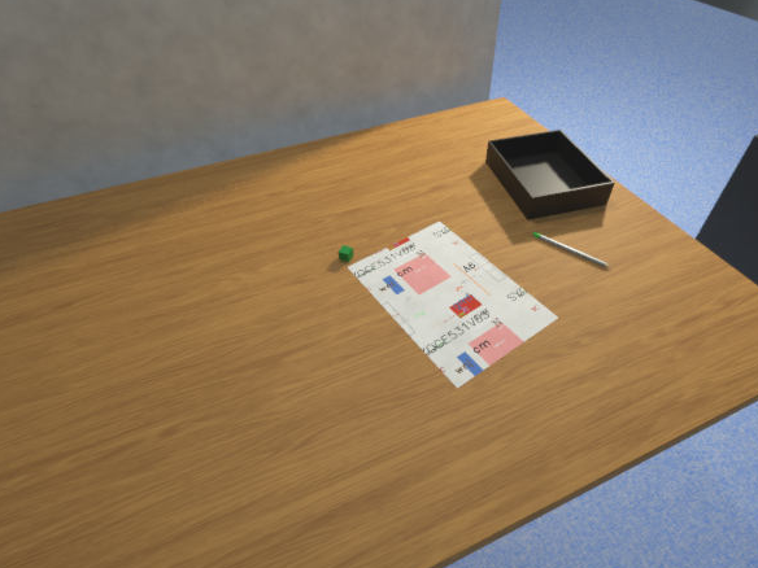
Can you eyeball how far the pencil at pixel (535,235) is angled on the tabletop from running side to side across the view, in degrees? 40 deg
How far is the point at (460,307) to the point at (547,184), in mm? 394 mm
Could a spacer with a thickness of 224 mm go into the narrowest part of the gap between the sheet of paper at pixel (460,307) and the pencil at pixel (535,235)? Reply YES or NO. NO
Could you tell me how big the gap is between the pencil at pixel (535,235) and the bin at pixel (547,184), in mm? 42 mm
